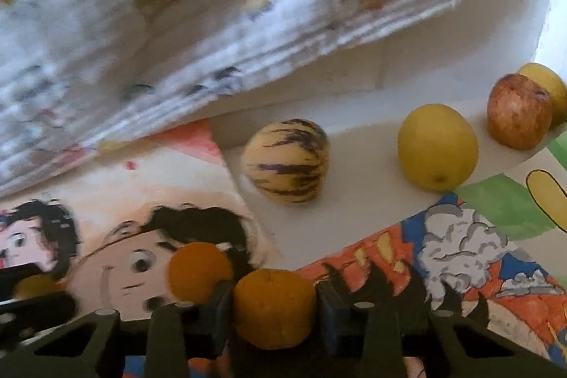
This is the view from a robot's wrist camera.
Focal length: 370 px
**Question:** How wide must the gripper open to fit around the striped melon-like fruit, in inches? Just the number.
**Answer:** 2.0

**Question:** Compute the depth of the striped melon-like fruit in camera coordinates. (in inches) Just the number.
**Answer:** 8.0

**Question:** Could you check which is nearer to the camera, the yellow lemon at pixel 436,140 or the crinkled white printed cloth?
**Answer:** crinkled white printed cloth

